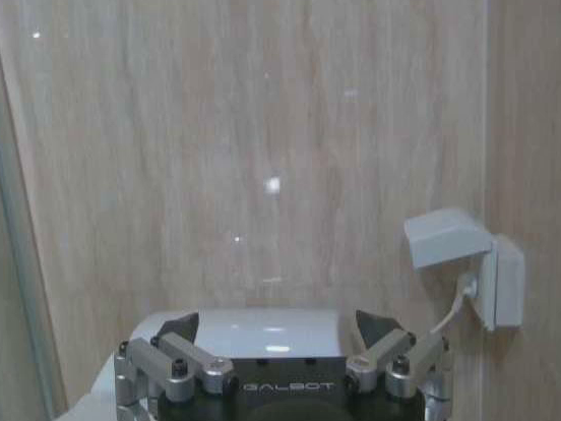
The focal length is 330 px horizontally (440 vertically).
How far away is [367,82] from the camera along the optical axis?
2.014 ft

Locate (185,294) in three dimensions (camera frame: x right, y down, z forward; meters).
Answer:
(-0.216, 0.143, 0.732)

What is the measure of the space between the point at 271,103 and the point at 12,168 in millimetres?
628

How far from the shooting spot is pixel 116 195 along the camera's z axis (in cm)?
72.4

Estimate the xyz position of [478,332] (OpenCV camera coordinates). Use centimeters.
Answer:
(38.0, 17.5, 63.5)

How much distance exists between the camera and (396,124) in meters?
0.614

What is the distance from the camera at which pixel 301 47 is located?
0.623 meters

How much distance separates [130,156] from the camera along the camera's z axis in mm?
706

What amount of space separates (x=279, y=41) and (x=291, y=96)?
0.261 feet

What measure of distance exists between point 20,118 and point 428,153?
0.885m

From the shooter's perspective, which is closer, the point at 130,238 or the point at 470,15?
the point at 470,15

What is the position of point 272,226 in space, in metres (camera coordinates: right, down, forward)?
(-0.016, 0.025, 0.681)

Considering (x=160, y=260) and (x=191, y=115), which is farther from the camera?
(x=160, y=260)

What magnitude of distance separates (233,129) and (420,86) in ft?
1.162

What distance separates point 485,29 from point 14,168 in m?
1.002

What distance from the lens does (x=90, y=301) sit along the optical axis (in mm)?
773

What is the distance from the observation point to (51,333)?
80.5 centimetres

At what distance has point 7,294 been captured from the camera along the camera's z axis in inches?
29.53

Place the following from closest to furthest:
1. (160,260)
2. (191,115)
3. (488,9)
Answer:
(488,9), (191,115), (160,260)

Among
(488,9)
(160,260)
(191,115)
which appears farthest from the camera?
(160,260)

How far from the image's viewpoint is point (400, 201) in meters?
0.632

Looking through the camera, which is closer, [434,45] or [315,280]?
[434,45]

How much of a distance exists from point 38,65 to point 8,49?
0.078m
